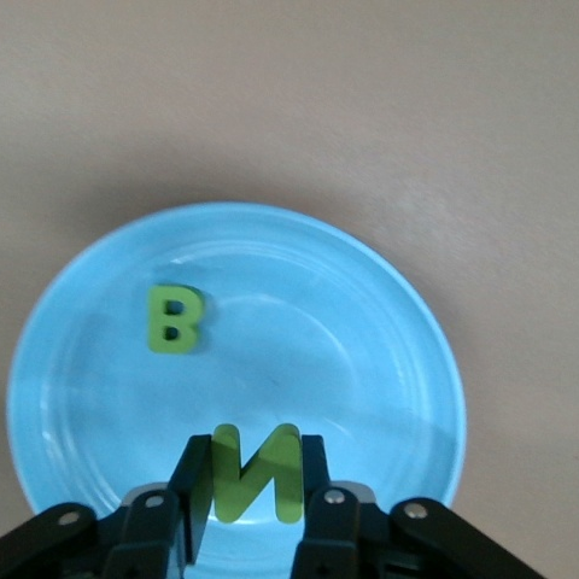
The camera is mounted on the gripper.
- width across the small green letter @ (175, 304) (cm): 2
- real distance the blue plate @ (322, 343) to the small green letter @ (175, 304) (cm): 7
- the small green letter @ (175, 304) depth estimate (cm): 21
